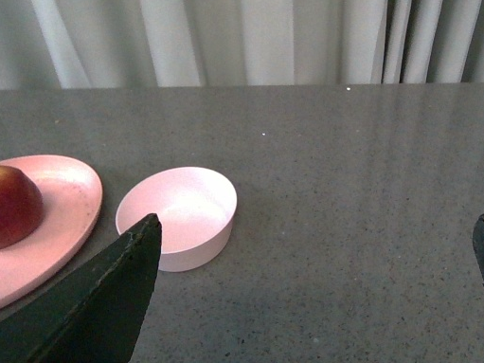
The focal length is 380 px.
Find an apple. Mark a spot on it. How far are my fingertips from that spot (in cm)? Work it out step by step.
Where the fingertips would meet: at (315, 224), depth ≈ 10.0 cm
Apple: at (13, 207), depth ≈ 38.0 cm
Ahead = object depth - fingertip depth = 38.0 - 10.0 = 28.0 cm
Right of the fingertips ≈ -28.6 cm
Down from the fingertips ≈ 4.6 cm
Straight-line distance = √(ahead² + right² + down²) = √(28.0² + (-28.6)² + 4.6²) = 40.3 cm
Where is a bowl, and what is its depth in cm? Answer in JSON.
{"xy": [192, 199], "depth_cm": 44.9}
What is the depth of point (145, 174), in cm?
50.3
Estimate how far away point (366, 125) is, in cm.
60.7
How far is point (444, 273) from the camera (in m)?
0.364
